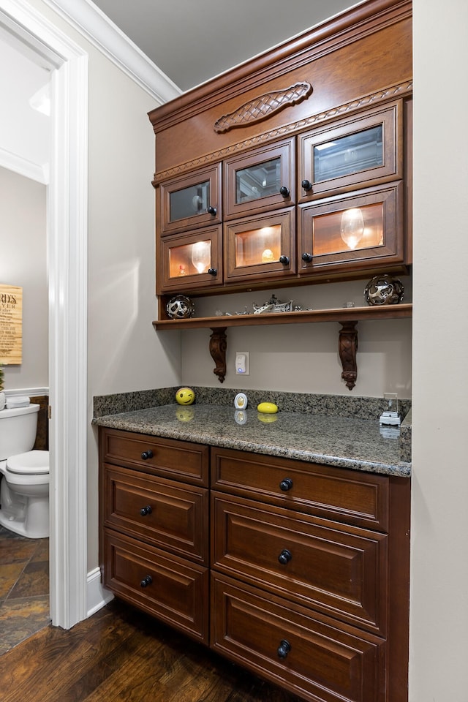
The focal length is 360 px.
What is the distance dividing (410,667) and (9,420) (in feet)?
8.95

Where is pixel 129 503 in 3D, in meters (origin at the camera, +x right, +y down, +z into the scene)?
(-0.47, 0.68, 1.63)

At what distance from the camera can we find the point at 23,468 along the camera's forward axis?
7.58ft

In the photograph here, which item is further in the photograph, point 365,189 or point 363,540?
point 365,189

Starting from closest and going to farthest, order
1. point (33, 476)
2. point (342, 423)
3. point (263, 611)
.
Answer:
point (263, 611)
point (342, 423)
point (33, 476)

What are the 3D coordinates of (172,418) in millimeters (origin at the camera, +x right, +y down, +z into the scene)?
(-291, 319, 1711)

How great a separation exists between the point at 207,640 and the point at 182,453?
0.69m

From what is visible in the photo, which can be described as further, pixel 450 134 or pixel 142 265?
pixel 142 265

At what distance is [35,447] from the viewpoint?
3.00m

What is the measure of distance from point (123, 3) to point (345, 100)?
1085 millimetres

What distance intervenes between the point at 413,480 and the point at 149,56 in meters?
2.30

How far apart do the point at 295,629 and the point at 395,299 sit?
49.1 inches

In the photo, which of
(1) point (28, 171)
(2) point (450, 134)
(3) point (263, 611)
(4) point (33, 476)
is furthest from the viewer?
(1) point (28, 171)

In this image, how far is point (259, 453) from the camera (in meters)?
1.26

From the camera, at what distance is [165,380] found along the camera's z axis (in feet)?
7.10

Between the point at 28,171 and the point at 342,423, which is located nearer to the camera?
the point at 342,423

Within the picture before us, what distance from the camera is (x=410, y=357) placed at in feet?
5.19

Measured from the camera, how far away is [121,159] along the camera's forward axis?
6.13 feet

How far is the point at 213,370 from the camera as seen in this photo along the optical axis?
84.8 inches

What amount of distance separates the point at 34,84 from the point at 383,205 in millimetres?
2233

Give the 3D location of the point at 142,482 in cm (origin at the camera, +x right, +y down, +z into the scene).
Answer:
(-40, 57, 158)

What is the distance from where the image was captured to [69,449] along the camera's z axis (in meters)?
1.62

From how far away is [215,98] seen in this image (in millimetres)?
1832
